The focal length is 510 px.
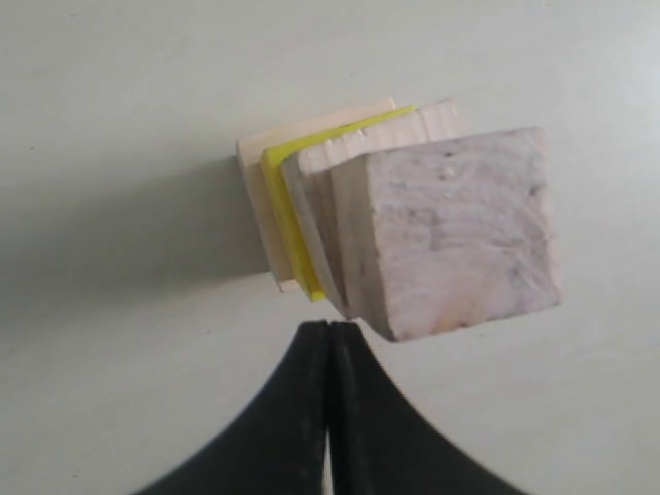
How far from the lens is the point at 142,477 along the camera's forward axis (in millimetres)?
316

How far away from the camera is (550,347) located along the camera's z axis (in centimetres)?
36.2

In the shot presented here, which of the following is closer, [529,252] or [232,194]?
[529,252]

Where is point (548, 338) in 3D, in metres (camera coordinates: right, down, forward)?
(0.155, 0.081, 0.362)

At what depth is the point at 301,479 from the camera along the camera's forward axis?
6.0cm

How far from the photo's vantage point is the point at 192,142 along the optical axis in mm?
310

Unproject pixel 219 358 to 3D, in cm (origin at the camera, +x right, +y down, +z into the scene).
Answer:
(-6.9, 8.4, 32.0)

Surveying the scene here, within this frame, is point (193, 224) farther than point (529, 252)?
Yes

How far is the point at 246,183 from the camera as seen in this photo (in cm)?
28.0

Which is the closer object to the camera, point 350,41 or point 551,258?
point 551,258

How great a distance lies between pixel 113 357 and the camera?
1.012ft

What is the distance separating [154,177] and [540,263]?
0.25 meters

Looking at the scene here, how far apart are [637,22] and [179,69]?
0.31 metres

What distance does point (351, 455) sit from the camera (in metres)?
0.07

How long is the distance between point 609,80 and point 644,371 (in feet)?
0.70

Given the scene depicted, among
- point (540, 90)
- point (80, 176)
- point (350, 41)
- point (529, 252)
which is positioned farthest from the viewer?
point (540, 90)

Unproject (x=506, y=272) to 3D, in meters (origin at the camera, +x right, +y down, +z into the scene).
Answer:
(0.036, 0.010, 0.104)

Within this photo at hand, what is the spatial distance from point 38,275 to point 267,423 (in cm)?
27.5

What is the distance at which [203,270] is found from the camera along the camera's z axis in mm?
315

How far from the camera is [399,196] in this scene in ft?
0.33

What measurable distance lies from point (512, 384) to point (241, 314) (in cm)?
19.5

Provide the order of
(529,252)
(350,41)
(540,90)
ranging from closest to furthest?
(529,252) < (350,41) < (540,90)

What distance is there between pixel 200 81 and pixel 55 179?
102 mm
